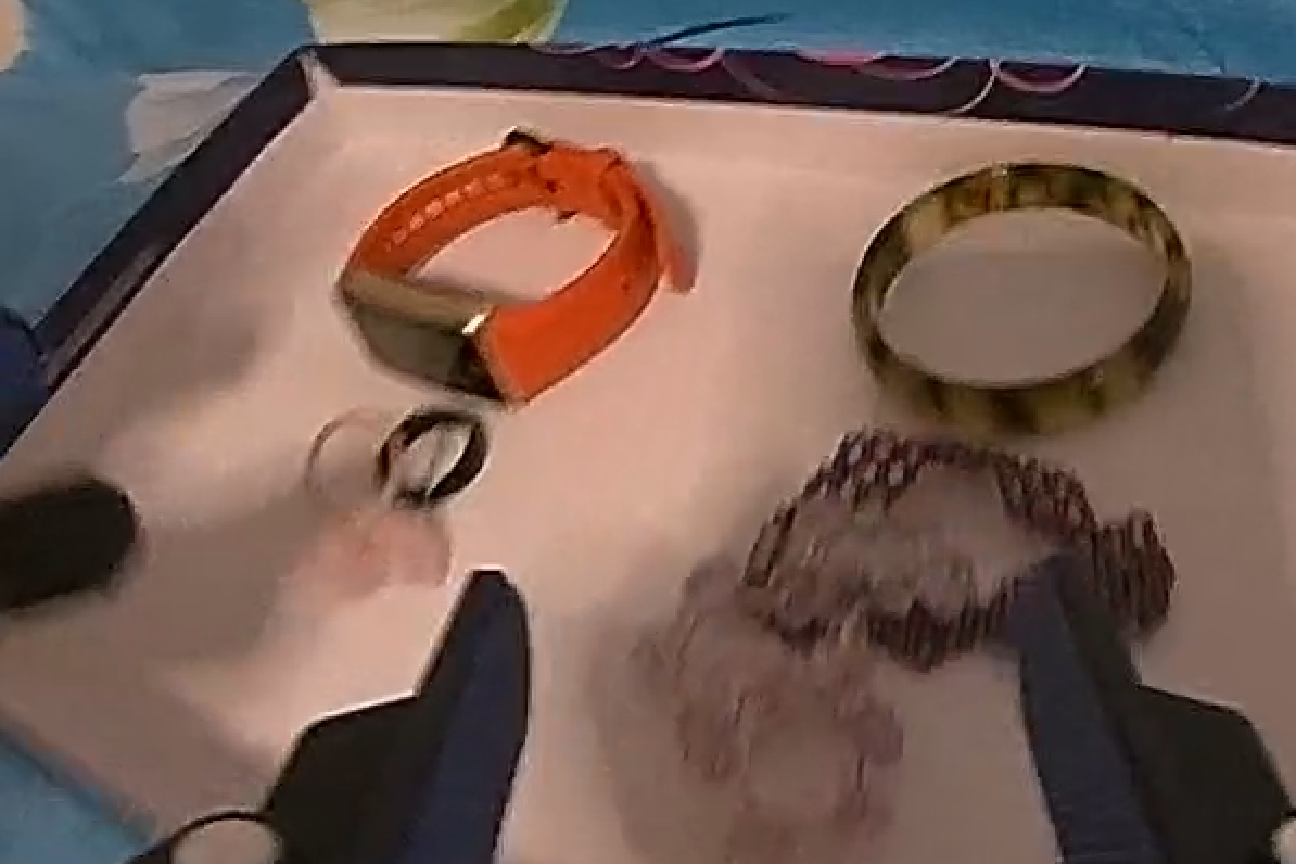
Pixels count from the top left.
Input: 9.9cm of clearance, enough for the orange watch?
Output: yes
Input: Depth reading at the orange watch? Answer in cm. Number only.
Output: 24.5
